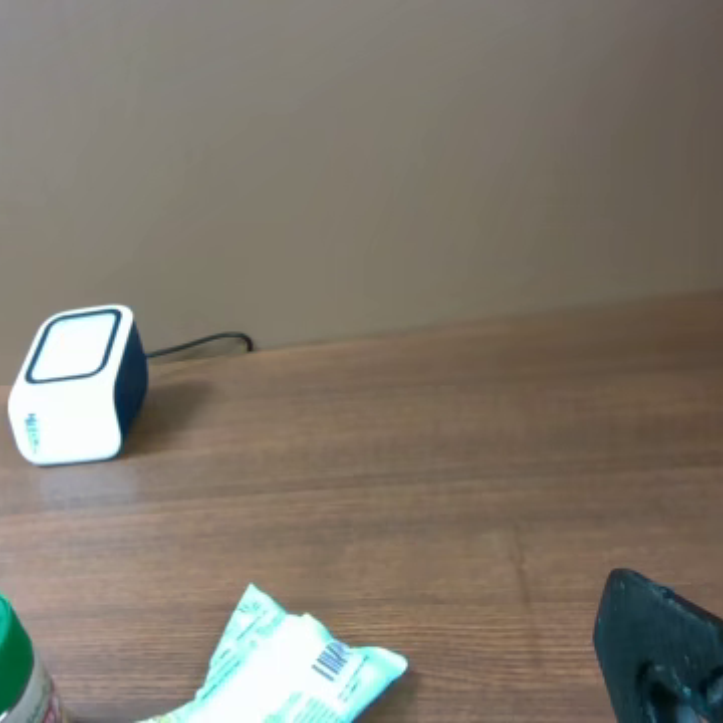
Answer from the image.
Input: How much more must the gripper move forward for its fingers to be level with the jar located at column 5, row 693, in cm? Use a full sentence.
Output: For the fingertips to be even with the jar located at column 5, row 693, the arm must advance 8.8 cm.
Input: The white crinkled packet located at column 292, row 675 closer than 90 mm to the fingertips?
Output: No
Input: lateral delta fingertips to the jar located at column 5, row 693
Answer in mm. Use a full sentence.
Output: Lining my fingers up with the jar located at column 5, row 693 takes a sideways move of 100 mm left.
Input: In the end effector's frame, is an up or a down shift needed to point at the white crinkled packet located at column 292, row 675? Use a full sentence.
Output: In the gripper frame, the vertical direction toward the white crinkled packet located at column 292, row 675 is down.
